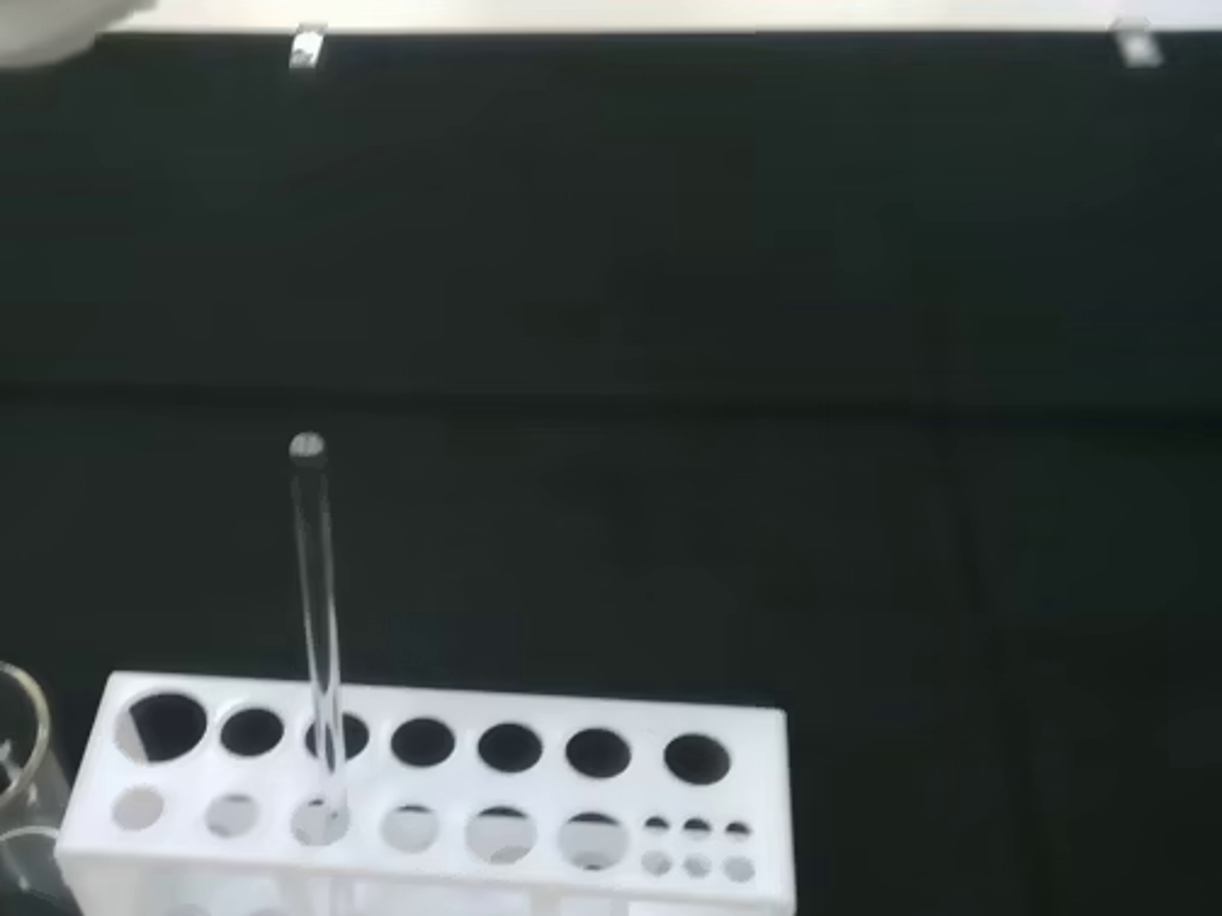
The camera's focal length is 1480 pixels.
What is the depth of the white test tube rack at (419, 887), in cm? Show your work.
True size: about 22.5 cm
Opposite edges: (60, 861), (792, 915)
Size in the image = sqrt((792 - 60)^2 + (915 - 861)^2) = 734 px
Depth = focal length * true size / size in the image = 1480 * 22.5 / 734 = 45.4 cm
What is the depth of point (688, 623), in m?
0.623
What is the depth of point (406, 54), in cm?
92.8
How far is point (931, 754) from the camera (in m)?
0.576
